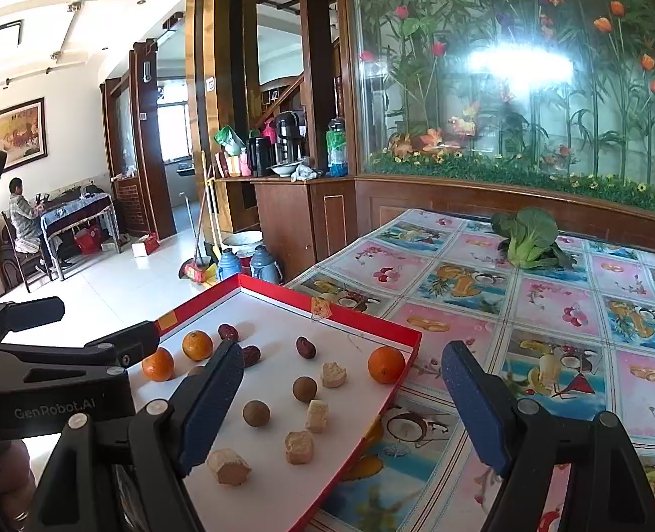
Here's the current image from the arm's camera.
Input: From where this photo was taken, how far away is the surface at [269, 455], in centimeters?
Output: 20.3 cm.
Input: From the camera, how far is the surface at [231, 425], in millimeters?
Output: 228 mm.
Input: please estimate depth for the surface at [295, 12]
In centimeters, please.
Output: 328.1 cm.
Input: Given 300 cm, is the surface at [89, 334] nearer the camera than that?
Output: Yes.
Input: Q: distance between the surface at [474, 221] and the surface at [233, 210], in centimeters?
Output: 183.5 cm.
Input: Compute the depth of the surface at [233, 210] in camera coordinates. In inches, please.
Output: 85.1 in.
